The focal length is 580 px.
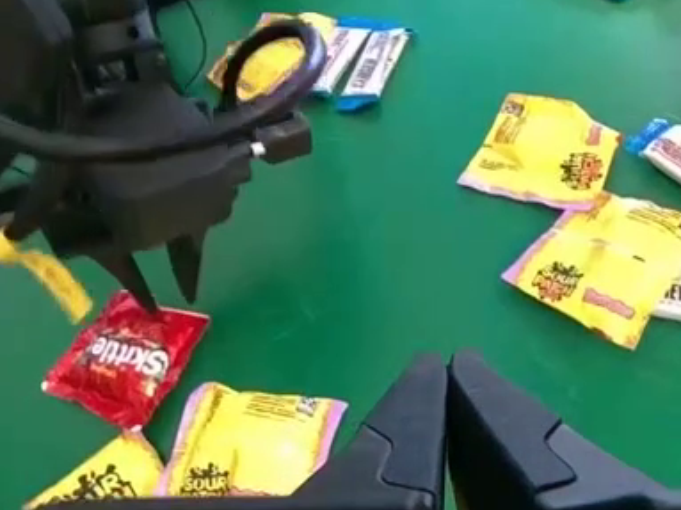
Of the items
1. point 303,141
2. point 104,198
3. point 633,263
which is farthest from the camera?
point 303,141

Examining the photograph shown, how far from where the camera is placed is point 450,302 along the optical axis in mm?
302

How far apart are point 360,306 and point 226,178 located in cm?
11.3

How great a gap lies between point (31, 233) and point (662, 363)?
283mm

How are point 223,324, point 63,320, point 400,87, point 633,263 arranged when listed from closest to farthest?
point 633,263
point 223,324
point 63,320
point 400,87

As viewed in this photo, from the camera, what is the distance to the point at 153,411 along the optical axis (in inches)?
12.27

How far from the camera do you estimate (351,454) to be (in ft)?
0.211

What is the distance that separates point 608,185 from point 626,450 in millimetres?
150

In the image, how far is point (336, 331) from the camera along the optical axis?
1.025 ft

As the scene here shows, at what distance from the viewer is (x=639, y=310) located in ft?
0.826

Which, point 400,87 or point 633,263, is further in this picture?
point 400,87

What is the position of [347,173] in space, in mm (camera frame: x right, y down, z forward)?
(6, -53, 379)

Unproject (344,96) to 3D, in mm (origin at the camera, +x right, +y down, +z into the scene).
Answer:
(4, -113, 416)

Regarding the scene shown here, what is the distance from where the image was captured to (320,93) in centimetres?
42.8

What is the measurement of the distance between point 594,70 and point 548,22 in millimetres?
64

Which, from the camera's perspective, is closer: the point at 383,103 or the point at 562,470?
the point at 562,470

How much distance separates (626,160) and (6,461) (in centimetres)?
38.6

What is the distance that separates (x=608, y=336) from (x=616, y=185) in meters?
0.102

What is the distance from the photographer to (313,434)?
0.277 metres

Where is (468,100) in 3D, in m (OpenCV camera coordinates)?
(0.088, -0.105, 0.387)

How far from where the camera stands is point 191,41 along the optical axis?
0.527 meters

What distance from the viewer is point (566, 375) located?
0.857 feet

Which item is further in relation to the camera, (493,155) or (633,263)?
(493,155)
